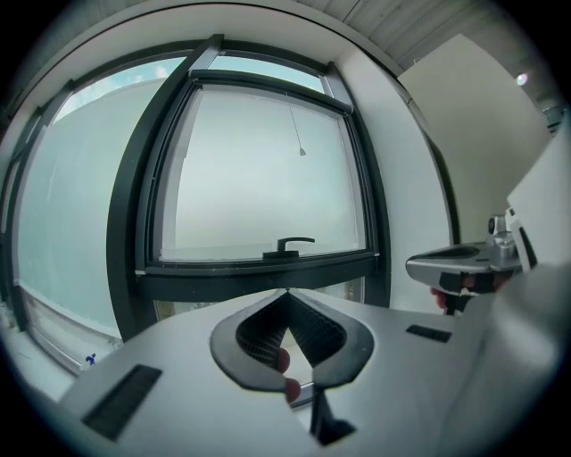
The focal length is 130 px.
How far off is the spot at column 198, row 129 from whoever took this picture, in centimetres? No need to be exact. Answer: 39 centimetres
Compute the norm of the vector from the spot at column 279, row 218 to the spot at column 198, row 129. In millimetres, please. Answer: 468 millimetres
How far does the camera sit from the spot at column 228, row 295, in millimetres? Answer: 322 millimetres
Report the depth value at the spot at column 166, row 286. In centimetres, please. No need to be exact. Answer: 27 centimetres
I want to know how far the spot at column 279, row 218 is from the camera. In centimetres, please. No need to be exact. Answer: 47 centimetres
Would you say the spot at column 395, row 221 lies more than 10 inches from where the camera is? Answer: Yes
